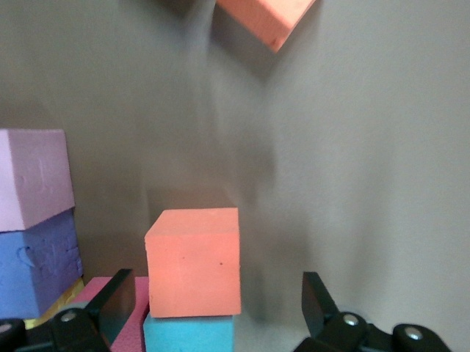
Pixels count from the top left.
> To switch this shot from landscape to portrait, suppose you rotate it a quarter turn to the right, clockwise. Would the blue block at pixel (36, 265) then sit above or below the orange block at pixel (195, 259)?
above
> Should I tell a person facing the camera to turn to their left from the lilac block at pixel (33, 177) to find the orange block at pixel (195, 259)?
yes
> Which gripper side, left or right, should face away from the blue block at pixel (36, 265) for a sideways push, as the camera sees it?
right
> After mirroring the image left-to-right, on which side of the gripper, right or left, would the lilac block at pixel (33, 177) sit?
right
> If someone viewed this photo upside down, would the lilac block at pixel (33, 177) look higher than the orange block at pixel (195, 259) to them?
no
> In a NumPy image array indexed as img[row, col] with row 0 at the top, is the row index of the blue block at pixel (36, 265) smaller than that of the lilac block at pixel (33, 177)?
no
